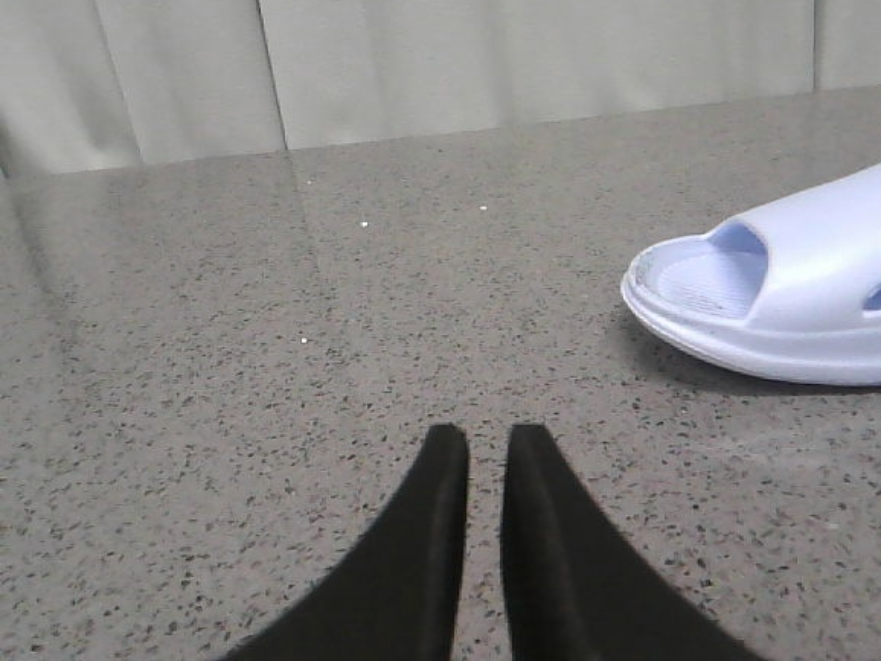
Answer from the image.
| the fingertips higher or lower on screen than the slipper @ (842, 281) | lower |
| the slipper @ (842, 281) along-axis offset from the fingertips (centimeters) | 12.9 |
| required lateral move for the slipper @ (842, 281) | right |
